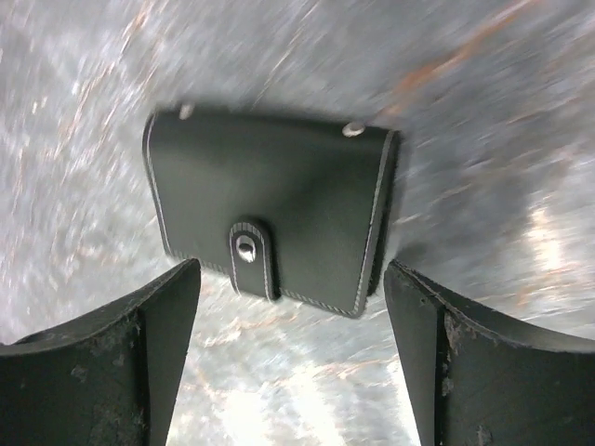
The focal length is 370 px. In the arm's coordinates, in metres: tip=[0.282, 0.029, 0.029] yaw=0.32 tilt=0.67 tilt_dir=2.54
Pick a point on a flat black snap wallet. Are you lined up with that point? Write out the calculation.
Flat black snap wallet: pixel (270, 218)
Spot straight below the gripper: (298, 259)
Offset right in the image ≈ -0.012 m
Offset up in the image ≈ 0.018 m
Image right, in the arm's axes = (cos(yaw), sin(yaw)) = (cos(0.32), sin(0.32)) = (0.949, 0.315)
Image up, in the arm's axes = (-sin(yaw), cos(yaw)) = (-0.315, 0.949)
Move = offset right × image right + offset up × image up = -0.012 × (0.949, 0.315) + 0.018 × (-0.315, 0.949) = (-0.017, 0.013) m
New position = tip + move = (0.282, 0.029) + (-0.017, 0.013) = (0.265, 0.042) m
Length of the move = √((-0.017)² + 0.013²) = 0.021 m
Lined up (within 0.02 m)? 0.021 ≥ 0.02, so no
